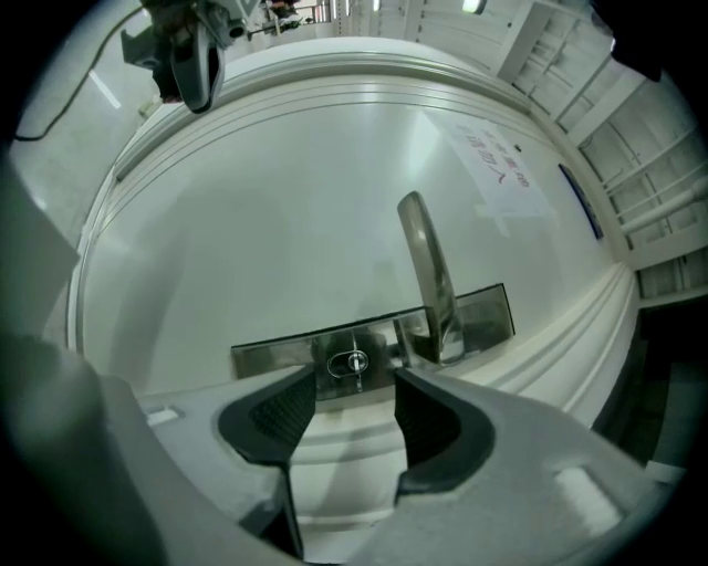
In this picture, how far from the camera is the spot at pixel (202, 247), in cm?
18.0
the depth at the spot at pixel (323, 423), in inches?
4.9
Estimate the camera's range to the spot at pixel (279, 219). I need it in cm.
18.8
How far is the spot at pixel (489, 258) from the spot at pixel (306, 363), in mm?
246
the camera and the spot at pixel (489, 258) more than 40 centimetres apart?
Nope
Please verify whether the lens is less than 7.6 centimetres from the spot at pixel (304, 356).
Nope
